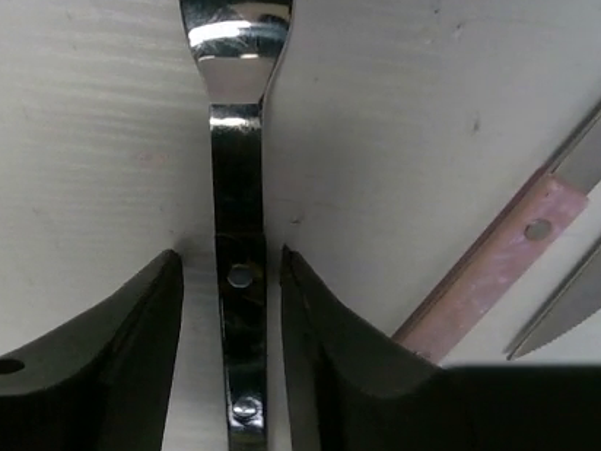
<question>Tell me the distance between the camera and point (578,70). (in cm) Just the number.</question>
<answer>12.6</answer>
<question>Tell me the distance between the camera and point (40,384). (in cm) Just the number.</question>
<answer>6.1</answer>
<question>Tell me the distance between the camera and the silver fork at (234,31). (in cm) Just the number.</question>
<answer>11.9</answer>
<question>Tell me the distance between the camera and the pinkish handle at (489,266). (in cm) Just the number.</question>
<answer>14.7</answer>
<question>Tell me the distance between the camera and point (539,6). (in cm) Just the number.</question>
<answer>11.9</answer>
<question>Tell me the distance between the camera and point (223,250). (in cm) Just the number.</question>
<answer>14.2</answer>
